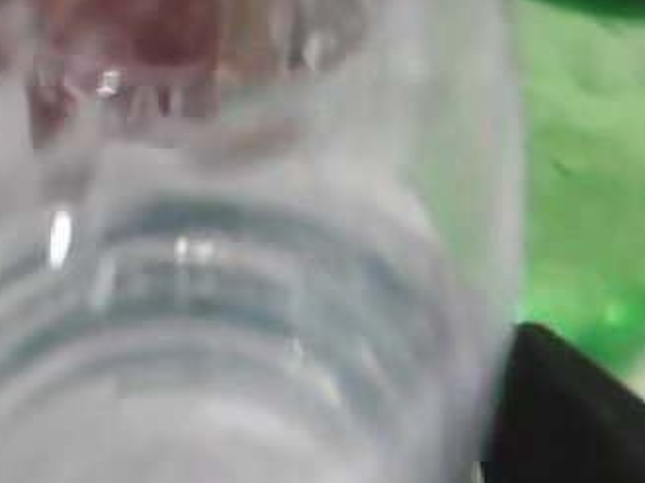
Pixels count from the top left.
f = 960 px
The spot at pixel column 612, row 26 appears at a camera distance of 13.3 centimetres.
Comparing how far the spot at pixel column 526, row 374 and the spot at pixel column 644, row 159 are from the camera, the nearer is the spot at pixel column 526, row 374.
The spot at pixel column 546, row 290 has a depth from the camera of 17.3 centimetres.
